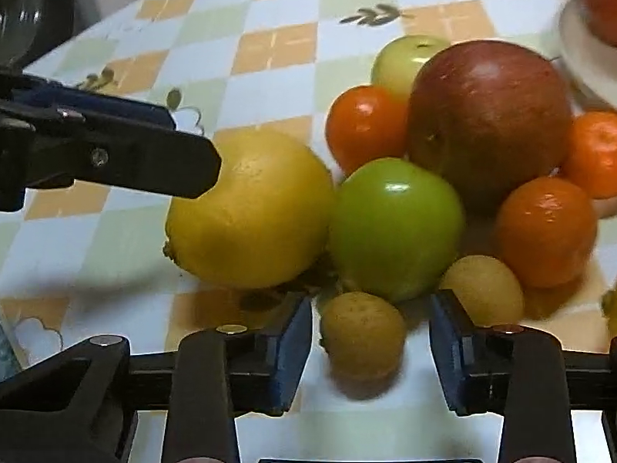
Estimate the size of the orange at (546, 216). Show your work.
Actual size: about 3.8 cm
Edges: (546, 177), (546, 288)
Size in pixels = 288 - 177 = 111 px
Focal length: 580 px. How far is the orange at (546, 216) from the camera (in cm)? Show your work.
Distance from the camera = focal length * actual size / size in pixels = 580 * 3.8 / 111 = 19.9 cm
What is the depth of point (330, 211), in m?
0.201
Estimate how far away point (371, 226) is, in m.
0.187
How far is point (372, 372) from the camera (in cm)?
17.2
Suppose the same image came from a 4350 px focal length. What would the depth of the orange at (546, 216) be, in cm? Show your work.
Distance from the camera = focal length * actual size / size in pixels = 4350 * 3.8 / 111 = 148.9 cm
